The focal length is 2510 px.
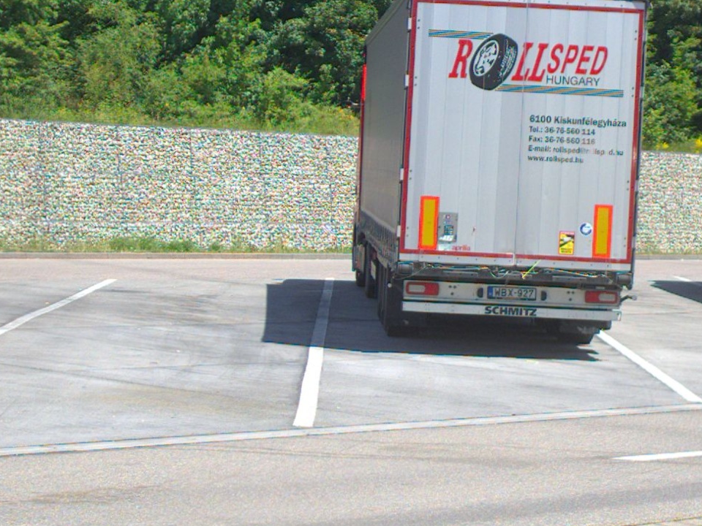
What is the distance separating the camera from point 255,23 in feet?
188

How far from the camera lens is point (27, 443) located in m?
17.3

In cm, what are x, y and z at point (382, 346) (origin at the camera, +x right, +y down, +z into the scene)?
(35, 91, 2743)

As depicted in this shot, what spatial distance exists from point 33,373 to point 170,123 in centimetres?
3201

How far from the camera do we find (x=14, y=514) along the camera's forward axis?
12.9 meters

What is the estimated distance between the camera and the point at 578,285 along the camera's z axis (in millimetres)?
28666

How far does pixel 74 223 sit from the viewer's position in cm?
5035

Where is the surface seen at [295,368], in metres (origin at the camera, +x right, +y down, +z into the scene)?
(-0.54, 1.01, 24.23)

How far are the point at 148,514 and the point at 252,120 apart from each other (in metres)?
43.9

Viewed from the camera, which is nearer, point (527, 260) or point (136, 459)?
point (136, 459)

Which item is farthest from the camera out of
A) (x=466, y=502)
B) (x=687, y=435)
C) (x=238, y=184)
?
(x=238, y=184)

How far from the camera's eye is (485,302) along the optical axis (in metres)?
29.4

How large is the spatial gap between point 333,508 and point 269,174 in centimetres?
4102

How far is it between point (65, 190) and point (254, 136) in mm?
5415

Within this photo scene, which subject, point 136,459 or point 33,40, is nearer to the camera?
point 136,459

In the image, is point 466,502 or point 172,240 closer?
point 466,502

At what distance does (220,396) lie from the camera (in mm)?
21201

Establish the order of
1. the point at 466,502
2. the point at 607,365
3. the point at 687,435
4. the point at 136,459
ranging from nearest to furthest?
the point at 466,502 < the point at 136,459 < the point at 687,435 < the point at 607,365

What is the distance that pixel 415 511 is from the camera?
43.2ft

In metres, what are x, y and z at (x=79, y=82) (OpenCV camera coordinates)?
(-5.81, -3.82, 53.61)

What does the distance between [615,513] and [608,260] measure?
1367 cm

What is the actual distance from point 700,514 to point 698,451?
4.27 metres

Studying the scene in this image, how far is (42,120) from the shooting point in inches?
1976
